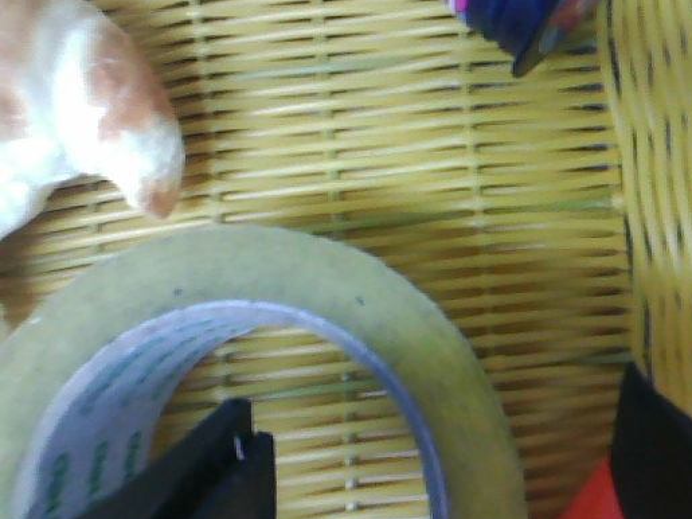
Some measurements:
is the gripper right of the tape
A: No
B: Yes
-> B
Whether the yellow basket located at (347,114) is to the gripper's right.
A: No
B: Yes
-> A
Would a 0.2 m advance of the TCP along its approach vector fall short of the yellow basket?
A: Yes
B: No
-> B
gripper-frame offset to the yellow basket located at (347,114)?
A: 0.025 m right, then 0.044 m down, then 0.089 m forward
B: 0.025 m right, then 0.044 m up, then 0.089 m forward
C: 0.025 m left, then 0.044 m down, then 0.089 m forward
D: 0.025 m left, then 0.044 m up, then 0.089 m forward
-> D
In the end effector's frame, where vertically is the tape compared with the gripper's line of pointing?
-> 0.007 m up.
